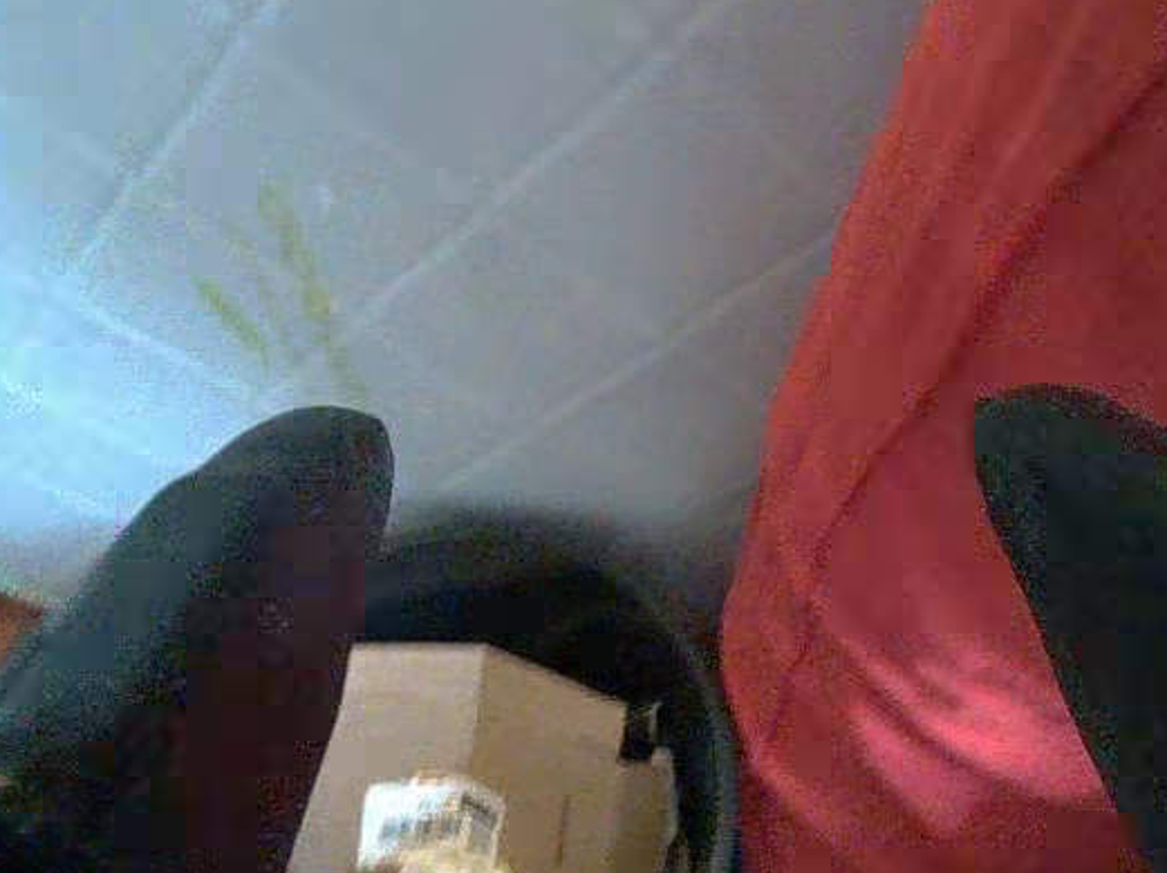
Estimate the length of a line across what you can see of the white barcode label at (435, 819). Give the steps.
Physical size ≈ 8.5 cm
Edges: (361, 824), (502, 816)
Size in pixels = √((502 - 361)² + (824 - 816)²) = 141 px
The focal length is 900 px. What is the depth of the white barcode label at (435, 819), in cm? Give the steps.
Depth = focal length · physical size / size in pixels = 900 · 8.5 / 141 = 54.3 cm
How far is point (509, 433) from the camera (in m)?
0.505
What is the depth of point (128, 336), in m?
0.484
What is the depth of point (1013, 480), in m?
0.095
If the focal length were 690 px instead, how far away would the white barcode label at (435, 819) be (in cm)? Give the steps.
Depth = focal length · physical size / size in pixels = 690 · 8.5 / 141 = 41.6 cm
